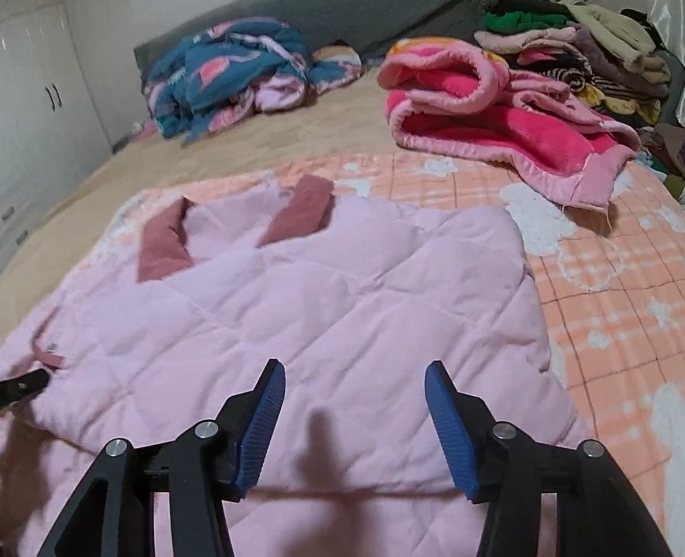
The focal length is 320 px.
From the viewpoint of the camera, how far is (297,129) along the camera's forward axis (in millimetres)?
675

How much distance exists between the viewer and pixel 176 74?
104.8 cm

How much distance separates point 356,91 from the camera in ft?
2.968

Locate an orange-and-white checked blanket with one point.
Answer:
[644,280]

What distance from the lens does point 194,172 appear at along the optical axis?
0.630m

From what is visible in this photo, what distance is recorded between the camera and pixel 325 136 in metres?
0.596

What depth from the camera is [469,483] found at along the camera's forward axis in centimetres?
6.1

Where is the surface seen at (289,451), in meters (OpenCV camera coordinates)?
(-0.025, 0.079, 0.129)

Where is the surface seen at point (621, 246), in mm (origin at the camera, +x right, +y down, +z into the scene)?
(288, -36, 237)

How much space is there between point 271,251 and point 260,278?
0.100ft

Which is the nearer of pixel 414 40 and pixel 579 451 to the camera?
pixel 579 451

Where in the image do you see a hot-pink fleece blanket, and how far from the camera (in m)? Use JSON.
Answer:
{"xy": [493, 118], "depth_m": 0.423}

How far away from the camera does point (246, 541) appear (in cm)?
11.5

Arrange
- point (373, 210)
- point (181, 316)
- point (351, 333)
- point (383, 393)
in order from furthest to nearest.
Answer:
1. point (373, 210)
2. point (181, 316)
3. point (351, 333)
4. point (383, 393)

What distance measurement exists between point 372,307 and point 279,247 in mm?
94

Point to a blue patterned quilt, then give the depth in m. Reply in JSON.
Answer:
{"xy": [232, 76], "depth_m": 0.829}

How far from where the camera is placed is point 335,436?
0.435 feet

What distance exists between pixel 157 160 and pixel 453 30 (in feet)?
5.064

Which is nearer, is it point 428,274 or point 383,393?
point 383,393

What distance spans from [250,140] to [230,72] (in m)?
0.379

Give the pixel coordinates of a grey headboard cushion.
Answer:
[336,3]
